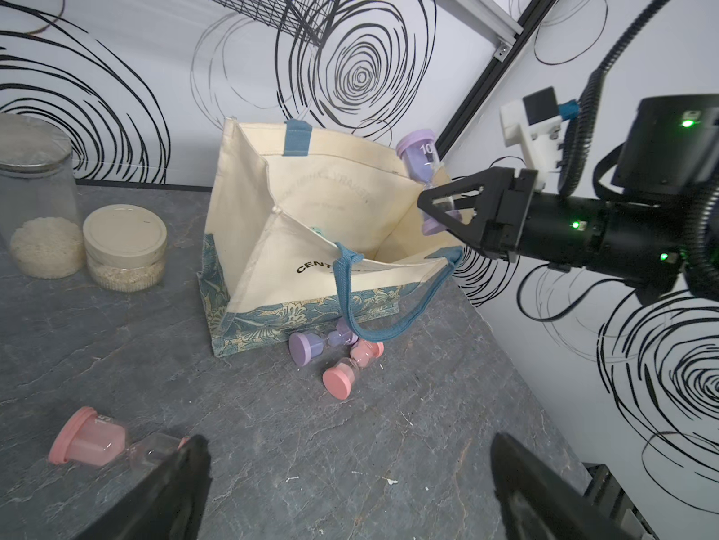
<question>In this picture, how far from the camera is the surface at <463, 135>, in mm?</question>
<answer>around 780 millimetres</answer>
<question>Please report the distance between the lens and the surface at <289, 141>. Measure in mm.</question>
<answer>around 346 millimetres</answer>
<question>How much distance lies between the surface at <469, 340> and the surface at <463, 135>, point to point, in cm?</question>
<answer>around 48.0 centimetres</answer>
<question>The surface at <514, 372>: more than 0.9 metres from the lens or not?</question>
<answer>no</answer>
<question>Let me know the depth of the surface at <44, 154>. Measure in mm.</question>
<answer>around 257 millimetres</answer>
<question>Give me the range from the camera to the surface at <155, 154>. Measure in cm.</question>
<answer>around 49.4 centimetres</answer>
